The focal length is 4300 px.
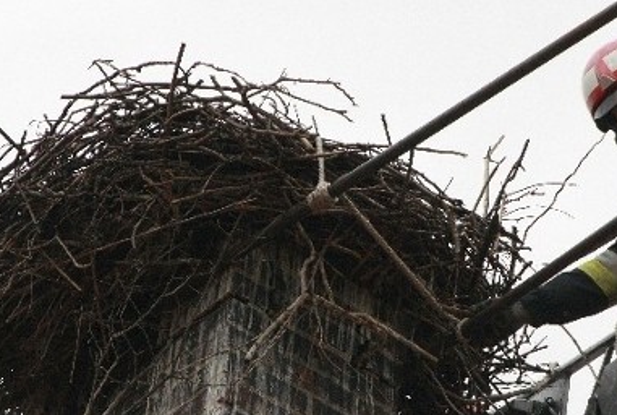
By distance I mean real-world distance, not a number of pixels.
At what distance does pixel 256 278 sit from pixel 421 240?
868 millimetres

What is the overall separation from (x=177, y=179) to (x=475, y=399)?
4.92 feet

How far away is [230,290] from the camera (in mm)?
14676

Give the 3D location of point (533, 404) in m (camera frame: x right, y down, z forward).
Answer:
(0.81, 0.71, 15.46)

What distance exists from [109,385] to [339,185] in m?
1.61

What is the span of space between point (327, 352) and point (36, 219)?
3.79 feet

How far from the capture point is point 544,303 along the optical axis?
15665 millimetres

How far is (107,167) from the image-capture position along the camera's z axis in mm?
15259

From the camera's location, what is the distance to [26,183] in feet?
50.9

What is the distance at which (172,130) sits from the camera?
15.3 meters

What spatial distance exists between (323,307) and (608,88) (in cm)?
202

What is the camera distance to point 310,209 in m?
14.5

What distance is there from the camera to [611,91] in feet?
53.8

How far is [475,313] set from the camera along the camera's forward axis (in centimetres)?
1555

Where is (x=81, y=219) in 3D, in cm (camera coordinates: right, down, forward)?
(-81, 4, 1532)

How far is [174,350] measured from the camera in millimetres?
14927

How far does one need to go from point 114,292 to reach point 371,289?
1018mm

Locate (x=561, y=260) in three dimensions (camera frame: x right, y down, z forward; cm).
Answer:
(84, 17, 1426)
